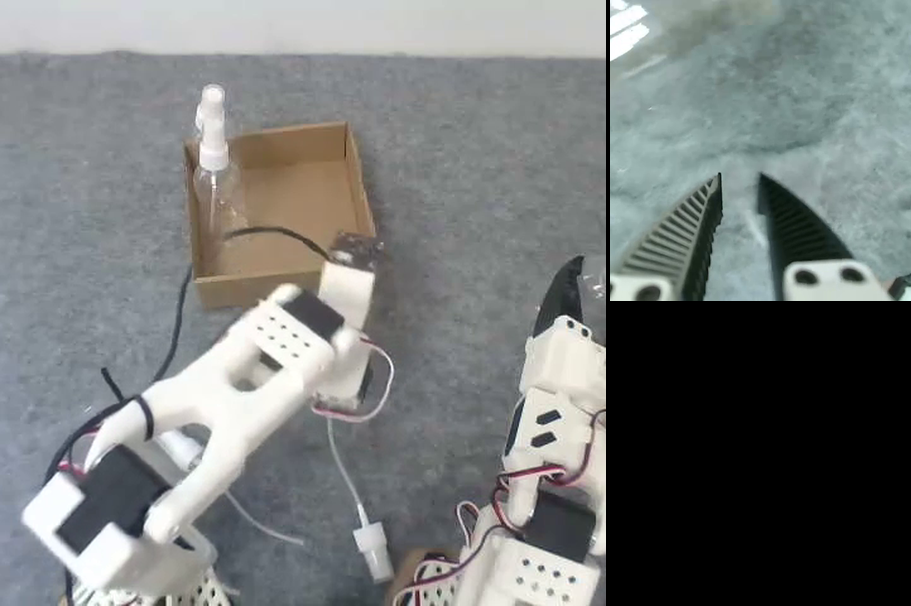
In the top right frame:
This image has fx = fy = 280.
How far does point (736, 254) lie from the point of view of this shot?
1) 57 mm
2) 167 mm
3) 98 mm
2
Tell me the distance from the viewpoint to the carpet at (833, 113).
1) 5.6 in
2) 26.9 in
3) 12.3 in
1
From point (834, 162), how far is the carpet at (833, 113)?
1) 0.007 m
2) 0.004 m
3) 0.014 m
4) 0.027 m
4
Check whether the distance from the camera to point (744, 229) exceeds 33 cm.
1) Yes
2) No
2
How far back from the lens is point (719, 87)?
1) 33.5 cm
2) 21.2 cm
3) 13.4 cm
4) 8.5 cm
3
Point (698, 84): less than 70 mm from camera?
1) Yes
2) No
2
